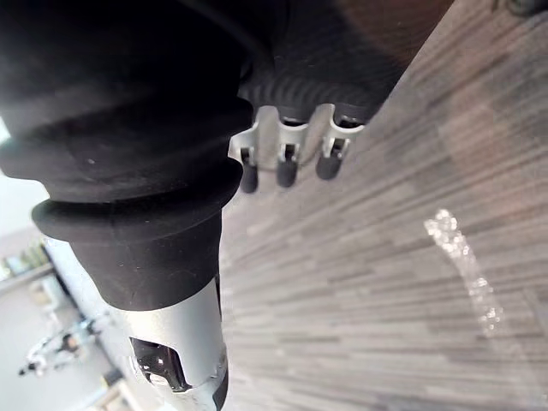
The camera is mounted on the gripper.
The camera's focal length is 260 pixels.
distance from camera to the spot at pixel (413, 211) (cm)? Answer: 62.3
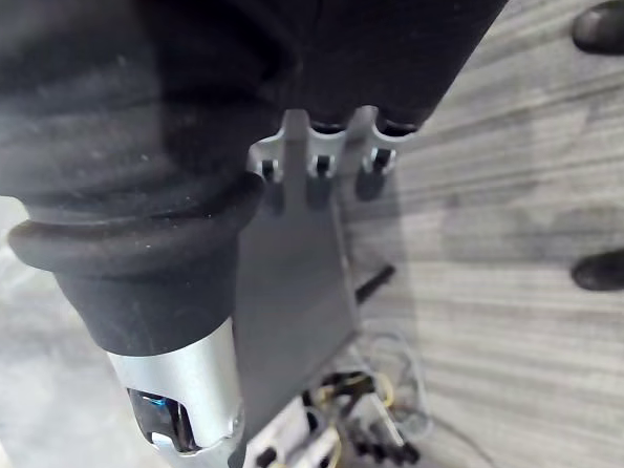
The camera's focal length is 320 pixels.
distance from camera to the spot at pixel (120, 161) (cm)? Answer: 3.9
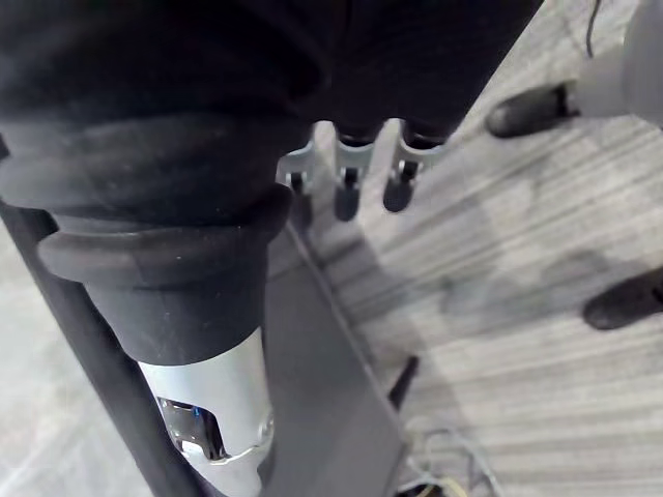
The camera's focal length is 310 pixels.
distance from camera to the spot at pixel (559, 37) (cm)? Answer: 45.6
